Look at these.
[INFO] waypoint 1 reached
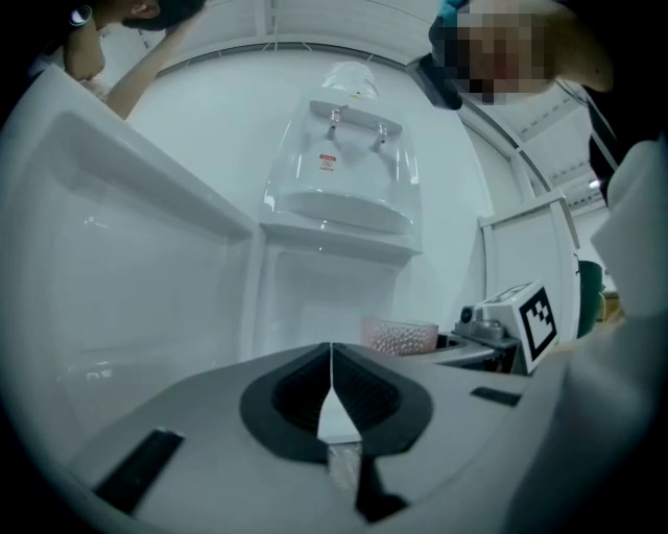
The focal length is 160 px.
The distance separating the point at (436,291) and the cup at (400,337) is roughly 0.64m.
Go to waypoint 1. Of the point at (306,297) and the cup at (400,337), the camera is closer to the cup at (400,337).
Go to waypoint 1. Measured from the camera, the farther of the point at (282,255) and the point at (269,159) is the point at (269,159).
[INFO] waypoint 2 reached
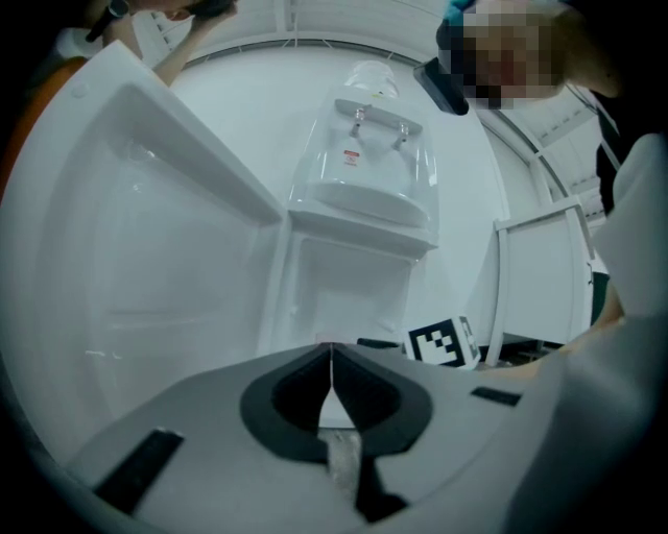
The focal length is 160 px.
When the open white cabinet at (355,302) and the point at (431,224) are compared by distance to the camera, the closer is the point at (431,224).
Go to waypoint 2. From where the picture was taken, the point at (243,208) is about 0.18m away.
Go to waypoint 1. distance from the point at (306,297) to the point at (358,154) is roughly 0.37m
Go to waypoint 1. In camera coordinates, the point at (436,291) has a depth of 0.61m.
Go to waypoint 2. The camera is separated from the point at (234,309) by 0.20m.
